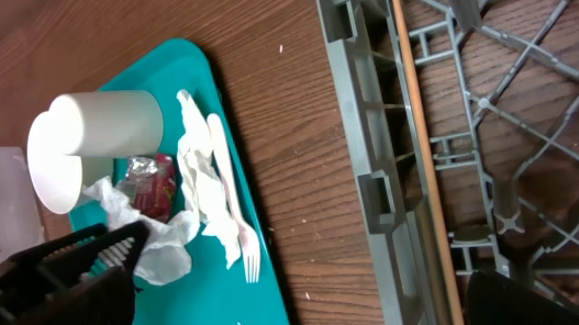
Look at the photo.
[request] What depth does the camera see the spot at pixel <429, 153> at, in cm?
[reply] The range from the camera to the spot at pixel <429, 153> is 23.6 centimetres.
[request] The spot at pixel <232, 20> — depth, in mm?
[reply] From the viewpoint of this photo, the spot at pixel <232, 20> is 322 millimetres away.
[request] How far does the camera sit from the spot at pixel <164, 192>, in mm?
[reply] In this image, the depth of the spot at pixel <164, 192> is roughly 359 millimetres.
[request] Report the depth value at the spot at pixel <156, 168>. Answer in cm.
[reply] The spot at pixel <156, 168> lies at roughly 35.8 centimetres from the camera.
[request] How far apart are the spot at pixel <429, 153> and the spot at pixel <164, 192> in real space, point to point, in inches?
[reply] The direct distance between the spot at pixel <429, 153> and the spot at pixel <164, 192> works out to 10.0 inches.
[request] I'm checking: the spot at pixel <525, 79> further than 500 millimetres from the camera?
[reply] no
